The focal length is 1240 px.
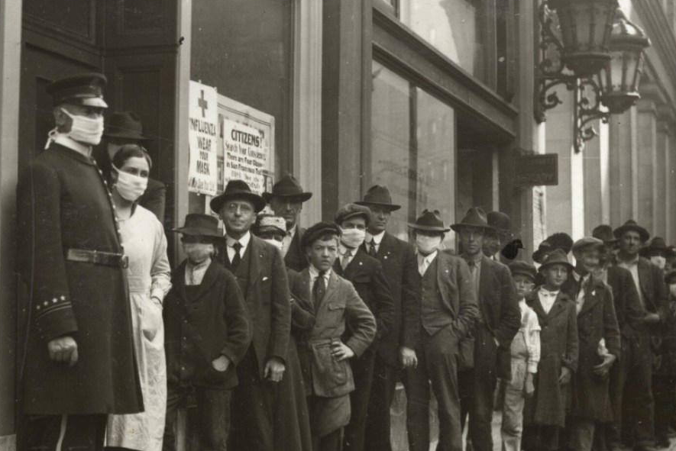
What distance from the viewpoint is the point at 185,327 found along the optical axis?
7.03 metres

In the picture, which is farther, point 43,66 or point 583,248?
point 583,248

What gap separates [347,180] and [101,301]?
491cm

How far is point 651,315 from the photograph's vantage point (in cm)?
1167

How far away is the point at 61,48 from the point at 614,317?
5.34 m

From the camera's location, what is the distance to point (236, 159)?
8.91 meters

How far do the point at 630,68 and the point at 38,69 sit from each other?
1042 cm

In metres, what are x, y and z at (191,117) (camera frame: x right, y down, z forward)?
(-0.97, -0.72, 8.23)

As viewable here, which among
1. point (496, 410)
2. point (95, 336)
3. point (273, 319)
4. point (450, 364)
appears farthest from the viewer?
point (496, 410)

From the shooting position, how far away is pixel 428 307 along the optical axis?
351 inches

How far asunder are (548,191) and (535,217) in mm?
2154

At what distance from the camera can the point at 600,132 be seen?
23.4 m

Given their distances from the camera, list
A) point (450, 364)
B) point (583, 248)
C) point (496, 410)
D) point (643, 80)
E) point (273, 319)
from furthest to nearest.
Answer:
1. point (643, 80)
2. point (496, 410)
3. point (583, 248)
4. point (450, 364)
5. point (273, 319)

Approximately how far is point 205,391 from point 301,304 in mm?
1051

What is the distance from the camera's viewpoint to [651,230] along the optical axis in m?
28.0

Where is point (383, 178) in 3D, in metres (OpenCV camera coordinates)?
(0.42, -0.44, 11.61)

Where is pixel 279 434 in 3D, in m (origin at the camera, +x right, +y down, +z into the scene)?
(-0.35, 1.25, 7.44)

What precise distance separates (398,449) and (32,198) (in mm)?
6139

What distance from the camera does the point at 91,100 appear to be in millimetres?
5583

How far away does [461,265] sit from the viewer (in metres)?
8.97

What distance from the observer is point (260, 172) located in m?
9.31

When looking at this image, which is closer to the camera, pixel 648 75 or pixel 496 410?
pixel 496 410

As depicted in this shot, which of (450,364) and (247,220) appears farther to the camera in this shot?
(450,364)
